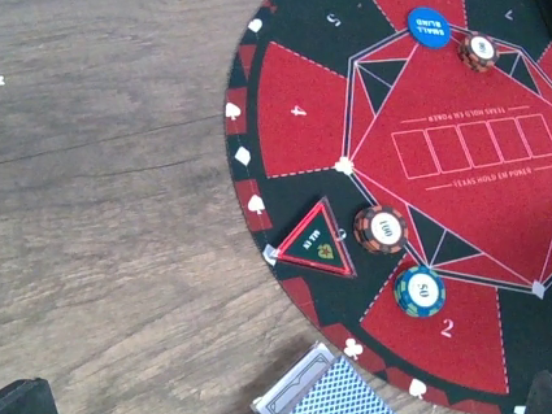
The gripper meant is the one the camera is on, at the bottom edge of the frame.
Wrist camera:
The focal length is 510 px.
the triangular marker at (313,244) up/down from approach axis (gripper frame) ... 11.2 centimetres down
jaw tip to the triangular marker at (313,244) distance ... 30.6 centimetres
